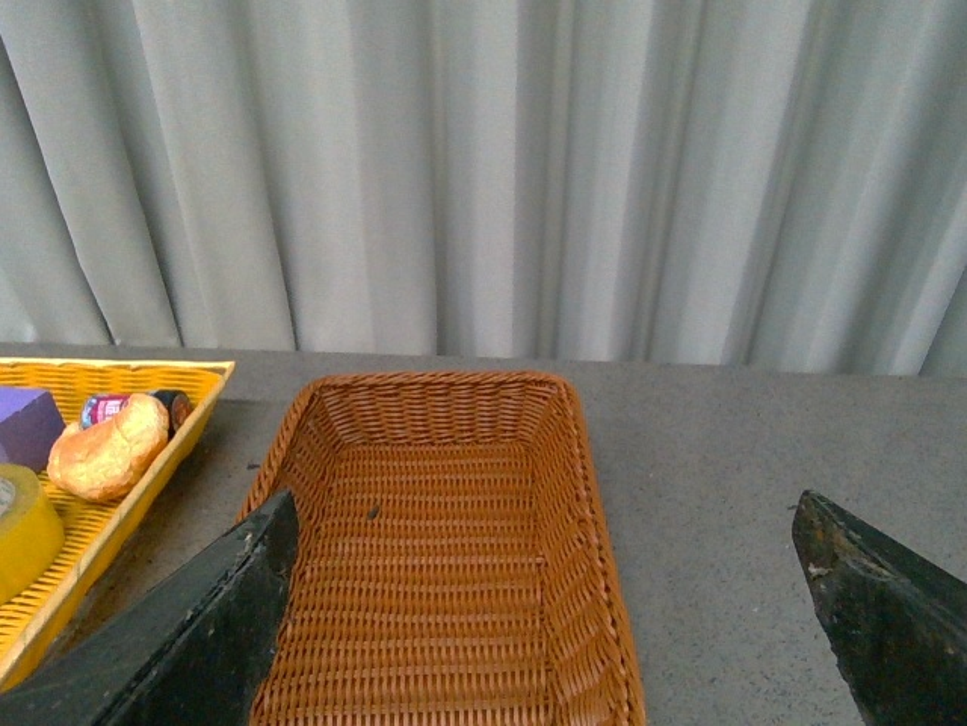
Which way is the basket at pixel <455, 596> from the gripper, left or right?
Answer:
Left
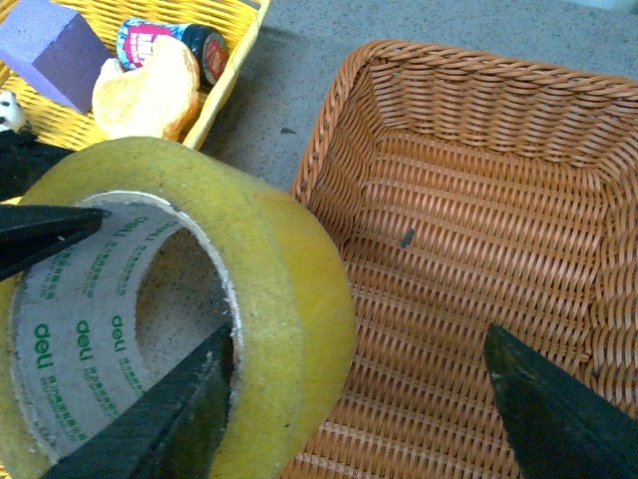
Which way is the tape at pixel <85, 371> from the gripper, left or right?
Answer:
Left
